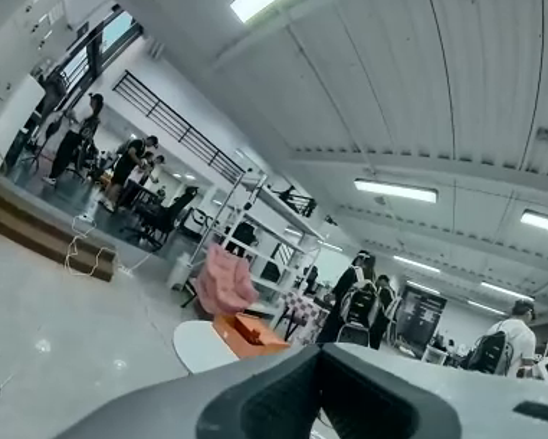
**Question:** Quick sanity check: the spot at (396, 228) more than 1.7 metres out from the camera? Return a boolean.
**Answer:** True

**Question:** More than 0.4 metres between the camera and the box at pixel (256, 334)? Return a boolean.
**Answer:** True

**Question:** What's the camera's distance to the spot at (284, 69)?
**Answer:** 2.37 metres

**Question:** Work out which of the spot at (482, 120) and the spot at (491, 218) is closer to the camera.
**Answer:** The spot at (482, 120)

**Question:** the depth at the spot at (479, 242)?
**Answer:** 2.85 metres

